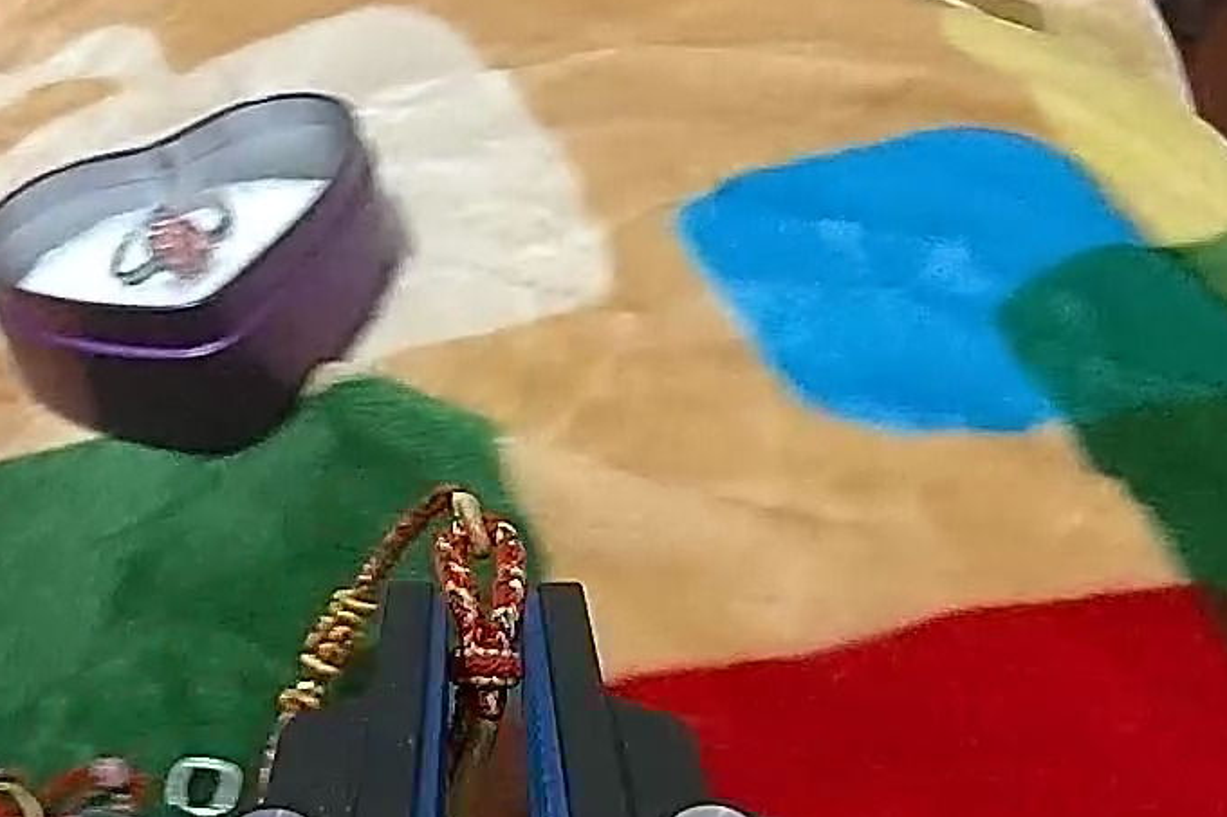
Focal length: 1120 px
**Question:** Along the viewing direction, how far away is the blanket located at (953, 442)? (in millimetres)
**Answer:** About 185 millimetres

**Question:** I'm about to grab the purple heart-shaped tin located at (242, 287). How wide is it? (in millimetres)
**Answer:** About 94 millimetres

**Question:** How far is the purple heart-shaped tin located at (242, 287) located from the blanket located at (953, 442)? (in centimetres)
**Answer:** About 13.7 centimetres

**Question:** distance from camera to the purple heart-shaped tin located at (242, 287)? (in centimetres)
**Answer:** About 21.6 centimetres

